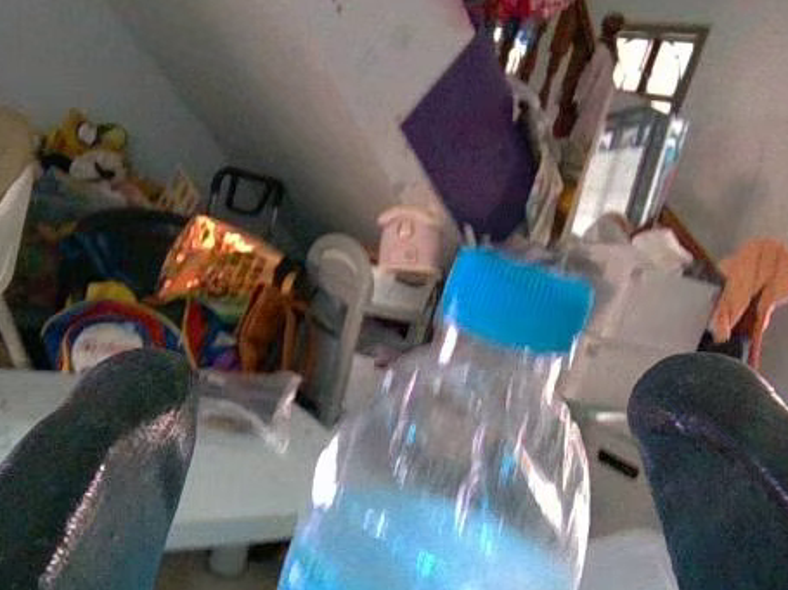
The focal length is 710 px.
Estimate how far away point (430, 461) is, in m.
0.13
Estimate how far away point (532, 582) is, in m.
0.13
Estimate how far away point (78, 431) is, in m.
0.07
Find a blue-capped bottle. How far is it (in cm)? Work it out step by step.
Pixel: (432, 577)
Edges: (312, 501), (576, 587)
Span in the image = √((576 − 312)² + (587 − 501)²) = 278 px
Real span ≈ 5.4 cm
Depth = focal length × real span / span in the image = 710 × 5.4 / 278 = 13.8 cm
